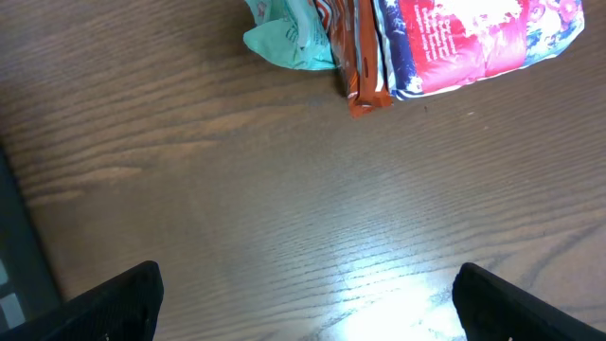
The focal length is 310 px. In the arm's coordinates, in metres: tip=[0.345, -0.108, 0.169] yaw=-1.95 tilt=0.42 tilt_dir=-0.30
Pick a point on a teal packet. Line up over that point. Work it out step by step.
Teal packet: at (287, 39)
Where the gripper would land: (310, 201)
Error right in the image ≈ -0.019 m
Error up in the image ≈ 0.125 m
Image right, in the arm's axes = (cos(yaw), sin(yaw)) = (cos(-1.95), sin(-1.95)) = (-0.370, -0.929)
Image up, in the arm's axes = (-sin(yaw), cos(yaw)) = (0.929, -0.370)
Move = error right × image right + error up × image up = -0.019 × (-0.370, -0.929) + 0.125 × (0.929, -0.370) = (0.123, -0.029) m
Target = tip + move = (0.345, -0.108) + (0.123, -0.029) = (0.468, -0.137) m
Distance to move = √(0.123² + (-0.029)²) = 0.126 m
Lined up before the move (within 0.02 m)? 0.126 ≥ 0.02, so no
